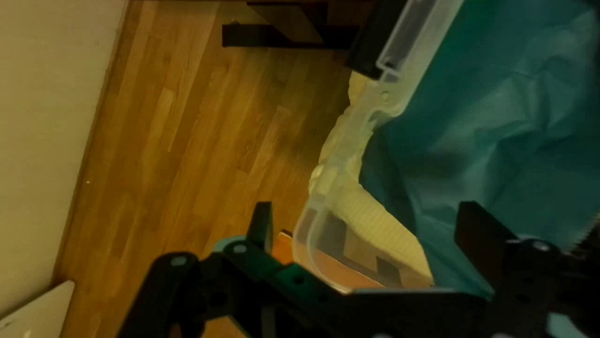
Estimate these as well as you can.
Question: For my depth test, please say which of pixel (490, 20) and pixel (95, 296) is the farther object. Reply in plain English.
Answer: Pixel (95, 296) is the farther one.

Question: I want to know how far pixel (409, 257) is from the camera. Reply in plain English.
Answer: Its depth is about 0.27 m.

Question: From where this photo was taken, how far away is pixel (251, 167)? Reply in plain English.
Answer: Estimated at 1.44 m.

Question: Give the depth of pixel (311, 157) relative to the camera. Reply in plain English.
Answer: Close to 1.37 m.

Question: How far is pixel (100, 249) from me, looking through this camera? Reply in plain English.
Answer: I'd say 1.69 m.

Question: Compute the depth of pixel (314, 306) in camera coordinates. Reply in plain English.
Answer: Around 0.08 m.

